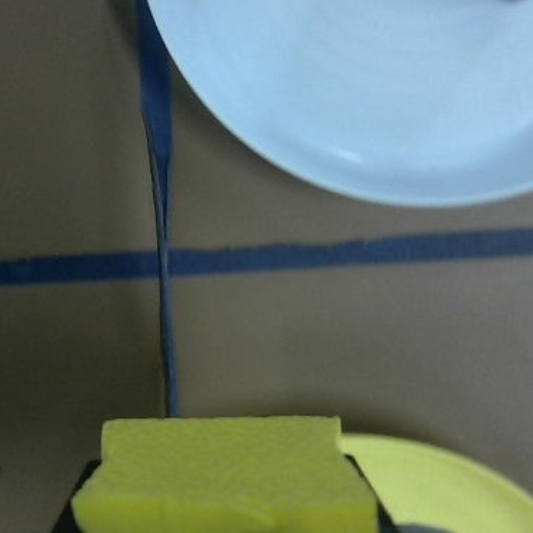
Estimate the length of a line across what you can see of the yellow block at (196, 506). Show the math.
Physical size ≈ 5.6 cm
Edge pixels: (73, 506), (375, 506)
Apparent size = 375 - 73 = 302 px
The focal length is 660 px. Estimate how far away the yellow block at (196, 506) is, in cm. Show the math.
Distance from the camera = focal length * physical size / apparent size = 660 * 5.6 / 302 = 12.2 cm
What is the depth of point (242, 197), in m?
0.236
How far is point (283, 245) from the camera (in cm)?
23.9
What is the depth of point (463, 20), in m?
0.225
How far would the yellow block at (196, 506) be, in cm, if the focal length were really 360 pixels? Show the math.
Distance from the camera = focal length * physical size / apparent size = 360 * 5.6 / 302 = 6.7 cm
